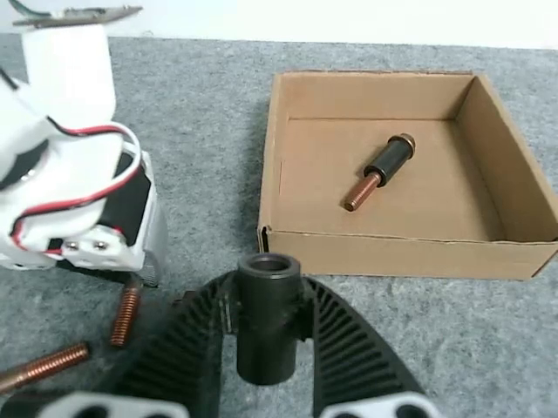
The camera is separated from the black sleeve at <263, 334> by 111mm.
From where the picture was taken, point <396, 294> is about 215mm away.
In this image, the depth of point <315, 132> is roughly 311mm.
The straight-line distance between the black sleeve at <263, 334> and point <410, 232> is 155mm.
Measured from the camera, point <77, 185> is 137mm away.
